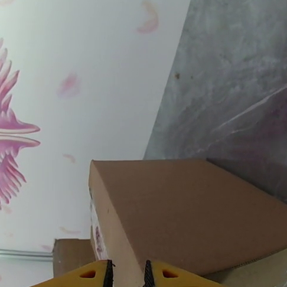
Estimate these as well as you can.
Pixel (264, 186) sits 24.5 cm from the camera.
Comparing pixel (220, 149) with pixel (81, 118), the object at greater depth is pixel (81, 118).
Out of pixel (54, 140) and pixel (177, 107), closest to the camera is pixel (177, 107).
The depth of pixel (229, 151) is 31.2 cm.
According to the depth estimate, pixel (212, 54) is 35.4 cm from the camera.
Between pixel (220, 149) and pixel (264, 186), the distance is 9.8 cm.
